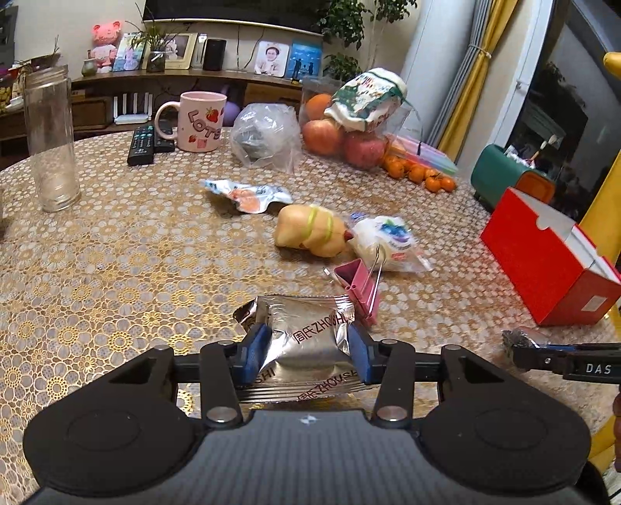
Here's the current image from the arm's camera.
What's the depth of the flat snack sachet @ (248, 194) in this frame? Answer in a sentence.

Looking through the camera, the flat snack sachet @ (248, 194) is about 34.7 cm away.

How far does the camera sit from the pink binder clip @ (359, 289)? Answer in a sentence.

Relative to the camera, the pink binder clip @ (359, 289) sits at a depth of 21.8 cm.

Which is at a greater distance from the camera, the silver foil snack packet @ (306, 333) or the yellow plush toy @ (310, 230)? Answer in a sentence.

Of the silver foil snack packet @ (306, 333) and the yellow plush toy @ (310, 230), the more distant from the viewpoint is the yellow plush toy.

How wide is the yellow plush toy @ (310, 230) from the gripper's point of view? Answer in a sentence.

The span of the yellow plush toy @ (310, 230) from edge to edge is 4.6 cm.

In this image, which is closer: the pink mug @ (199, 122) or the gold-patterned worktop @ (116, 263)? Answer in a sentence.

Looking at the pink mug @ (199, 122) and the gold-patterned worktop @ (116, 263), the camera sits closer to the gold-patterned worktop.

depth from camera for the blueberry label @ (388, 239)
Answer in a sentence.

The blueberry label @ (388, 239) sits 28.8 cm from the camera.

